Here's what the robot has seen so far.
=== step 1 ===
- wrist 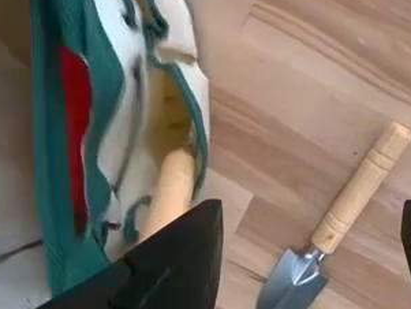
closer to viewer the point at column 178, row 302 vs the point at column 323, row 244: The point at column 178, row 302
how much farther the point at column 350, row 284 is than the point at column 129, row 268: 205 millimetres
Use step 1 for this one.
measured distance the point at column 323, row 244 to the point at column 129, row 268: 218 millimetres
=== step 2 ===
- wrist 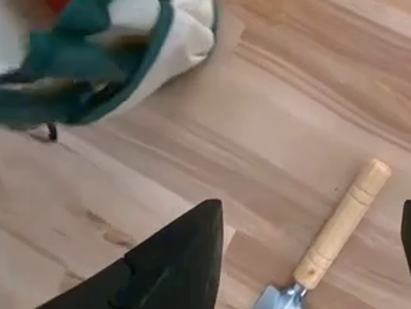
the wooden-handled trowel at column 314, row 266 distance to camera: 271 millimetres
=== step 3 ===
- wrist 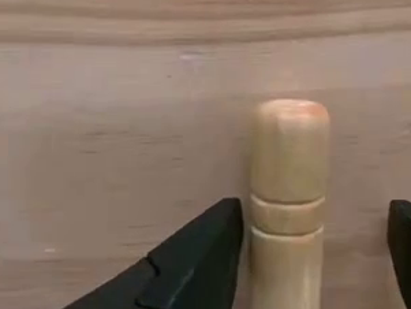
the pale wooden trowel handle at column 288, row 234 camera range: 88 millimetres
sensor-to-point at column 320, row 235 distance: 91 millimetres
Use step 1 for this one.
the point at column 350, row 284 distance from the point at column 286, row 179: 80 millimetres
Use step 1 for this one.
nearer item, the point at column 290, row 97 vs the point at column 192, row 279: The point at column 192, row 279
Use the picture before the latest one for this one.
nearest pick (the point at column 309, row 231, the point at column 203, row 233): The point at column 203, row 233
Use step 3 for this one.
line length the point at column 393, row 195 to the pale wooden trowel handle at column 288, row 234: 28 millimetres
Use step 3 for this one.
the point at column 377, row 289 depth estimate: 103 millimetres
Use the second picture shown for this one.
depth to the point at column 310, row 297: 284 millimetres
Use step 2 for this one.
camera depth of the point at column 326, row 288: 280 millimetres
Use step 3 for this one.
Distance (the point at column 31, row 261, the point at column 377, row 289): 80 millimetres
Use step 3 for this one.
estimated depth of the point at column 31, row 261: 108 millimetres
